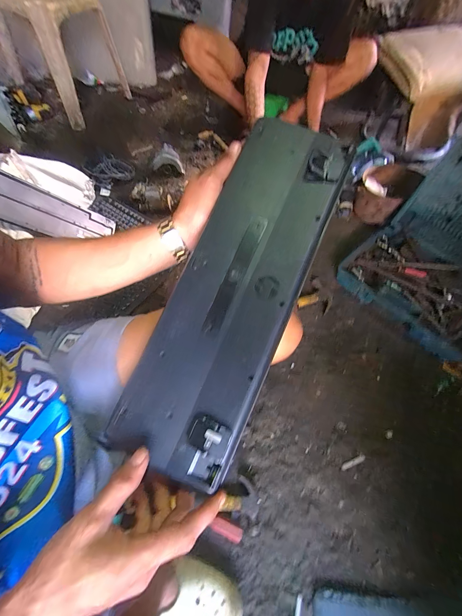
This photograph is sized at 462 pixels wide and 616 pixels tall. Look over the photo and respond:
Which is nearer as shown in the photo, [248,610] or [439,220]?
[248,610]

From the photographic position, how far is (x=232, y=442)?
0.790 feet

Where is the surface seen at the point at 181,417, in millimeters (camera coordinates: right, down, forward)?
(-49, 110, 256)

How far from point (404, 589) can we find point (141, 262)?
73.1 centimetres

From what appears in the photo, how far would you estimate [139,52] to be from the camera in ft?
4.323

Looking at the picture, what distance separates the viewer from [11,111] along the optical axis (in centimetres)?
114.4

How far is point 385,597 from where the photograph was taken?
46.7 centimetres

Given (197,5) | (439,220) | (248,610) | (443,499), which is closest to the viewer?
(248,610)

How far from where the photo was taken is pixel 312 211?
289 millimetres

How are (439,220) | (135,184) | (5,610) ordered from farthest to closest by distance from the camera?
(135,184)
(439,220)
(5,610)

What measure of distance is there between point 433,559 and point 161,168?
1.411 metres

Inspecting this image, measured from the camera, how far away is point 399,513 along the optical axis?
52.5 centimetres

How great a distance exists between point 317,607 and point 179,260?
668mm

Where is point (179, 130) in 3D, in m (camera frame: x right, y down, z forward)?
(-0.278, -0.958, 1.376)

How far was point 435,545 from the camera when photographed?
0.485 meters

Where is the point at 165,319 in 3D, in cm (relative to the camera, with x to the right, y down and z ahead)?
(-7.1, 1.3, 28.0)

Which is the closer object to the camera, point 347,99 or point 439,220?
point 439,220

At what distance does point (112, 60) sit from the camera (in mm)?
1277

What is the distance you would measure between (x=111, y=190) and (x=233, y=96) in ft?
2.113

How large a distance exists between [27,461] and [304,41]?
1350 mm

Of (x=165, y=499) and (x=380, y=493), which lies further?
(x=380, y=493)

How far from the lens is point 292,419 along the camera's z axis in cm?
65.5

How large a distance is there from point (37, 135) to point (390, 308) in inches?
64.25
